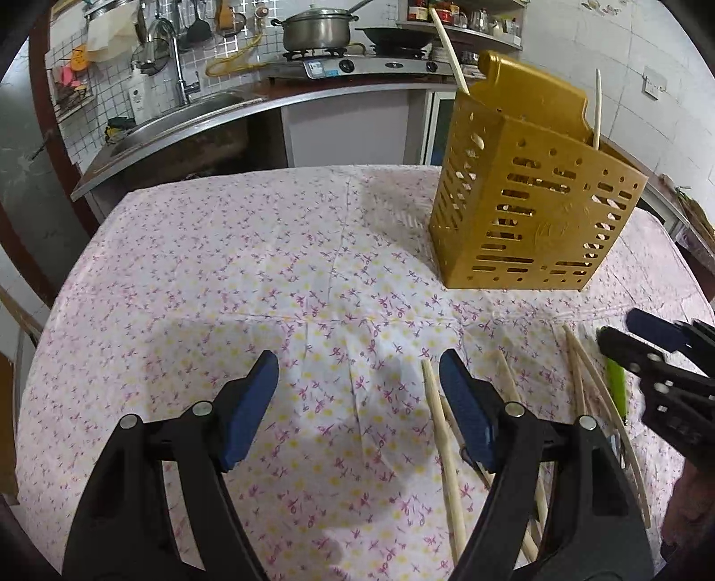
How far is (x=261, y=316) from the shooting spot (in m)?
0.18

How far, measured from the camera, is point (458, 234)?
0.17 meters

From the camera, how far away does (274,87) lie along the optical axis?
2.370 ft

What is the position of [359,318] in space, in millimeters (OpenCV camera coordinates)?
(2, 21, 176)

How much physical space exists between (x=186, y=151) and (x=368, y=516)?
0.83m

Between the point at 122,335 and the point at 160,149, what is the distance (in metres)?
0.57

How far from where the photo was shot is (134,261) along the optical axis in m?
0.20

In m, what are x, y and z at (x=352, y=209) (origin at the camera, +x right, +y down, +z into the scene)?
(-0.004, -0.070, 0.250)

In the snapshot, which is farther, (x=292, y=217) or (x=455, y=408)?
(x=292, y=217)

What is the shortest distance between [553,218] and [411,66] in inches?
40.69

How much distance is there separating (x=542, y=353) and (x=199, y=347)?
0.770ft

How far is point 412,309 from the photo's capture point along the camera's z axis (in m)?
0.18

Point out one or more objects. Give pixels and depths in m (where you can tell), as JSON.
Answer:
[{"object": "pot", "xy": [317, 31]}, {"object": "sink", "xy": [187, 116], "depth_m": 0.711}, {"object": "table", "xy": [178, 267], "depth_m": 0.202}, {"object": "yellow slotted utensil holder", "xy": [527, 191], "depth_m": 0.132}]

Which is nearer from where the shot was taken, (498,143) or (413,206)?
(498,143)

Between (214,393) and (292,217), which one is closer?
(214,393)

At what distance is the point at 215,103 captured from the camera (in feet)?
2.41

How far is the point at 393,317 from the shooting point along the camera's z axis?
0.18 m

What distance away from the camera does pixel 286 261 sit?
0.21 m
